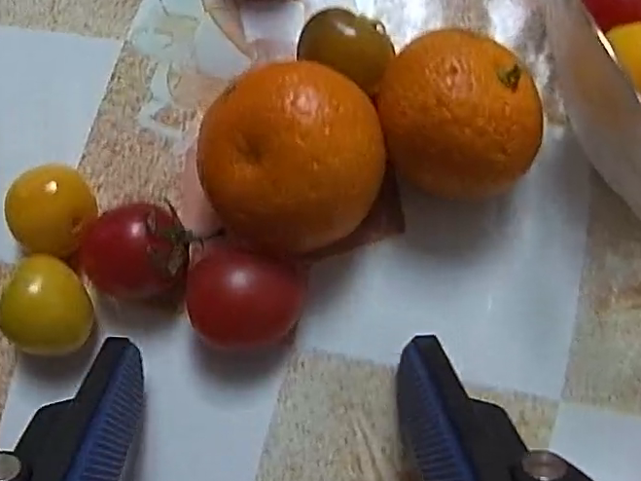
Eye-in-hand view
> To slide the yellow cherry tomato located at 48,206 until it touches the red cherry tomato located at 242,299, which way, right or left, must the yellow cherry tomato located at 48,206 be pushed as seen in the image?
Right.
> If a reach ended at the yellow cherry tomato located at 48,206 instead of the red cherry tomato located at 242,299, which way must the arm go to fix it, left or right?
Right.
